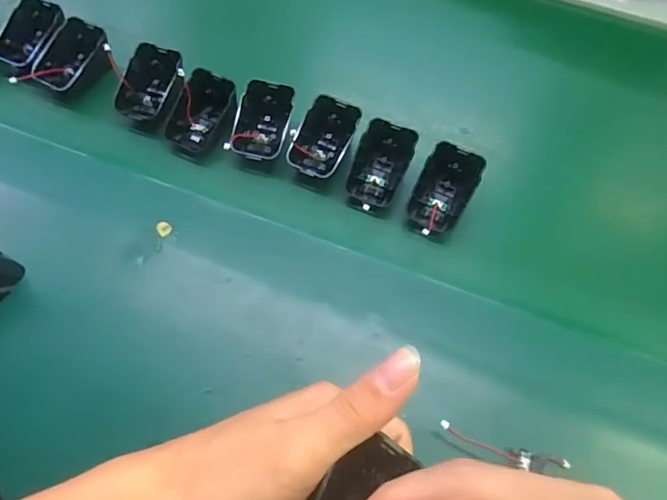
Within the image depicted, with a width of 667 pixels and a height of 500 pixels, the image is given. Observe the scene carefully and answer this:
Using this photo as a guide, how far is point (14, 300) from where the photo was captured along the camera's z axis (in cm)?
36.6

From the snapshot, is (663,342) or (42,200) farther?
(663,342)

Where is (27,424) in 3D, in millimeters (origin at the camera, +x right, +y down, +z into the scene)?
(-201, 115, 328)

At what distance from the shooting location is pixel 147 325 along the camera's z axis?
1.187 feet

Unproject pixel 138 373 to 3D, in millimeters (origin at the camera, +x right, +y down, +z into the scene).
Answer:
(-136, 86, 348)

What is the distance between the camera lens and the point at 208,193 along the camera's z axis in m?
0.418

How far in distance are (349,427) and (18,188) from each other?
1.235ft

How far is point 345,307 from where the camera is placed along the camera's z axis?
0.371 metres

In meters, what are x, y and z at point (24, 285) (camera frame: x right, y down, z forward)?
(-0.228, 0.027, 0.370)

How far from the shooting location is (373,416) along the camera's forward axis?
0.618ft

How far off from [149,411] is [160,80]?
28.8 centimetres

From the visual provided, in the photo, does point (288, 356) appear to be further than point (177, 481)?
Yes

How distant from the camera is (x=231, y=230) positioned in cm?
40.2

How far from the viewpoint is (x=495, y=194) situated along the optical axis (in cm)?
134.2

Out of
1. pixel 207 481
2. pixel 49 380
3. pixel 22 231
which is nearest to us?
pixel 207 481

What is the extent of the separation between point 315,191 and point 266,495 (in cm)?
28.4

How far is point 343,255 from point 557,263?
1.425 metres

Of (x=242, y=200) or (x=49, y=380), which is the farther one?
(x=242, y=200)

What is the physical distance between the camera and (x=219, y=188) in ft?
1.384

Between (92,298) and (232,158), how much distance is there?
160 mm

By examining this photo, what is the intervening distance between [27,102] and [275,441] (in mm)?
444

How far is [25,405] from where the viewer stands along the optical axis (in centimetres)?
33.4

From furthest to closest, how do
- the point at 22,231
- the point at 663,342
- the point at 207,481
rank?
the point at 663,342, the point at 22,231, the point at 207,481
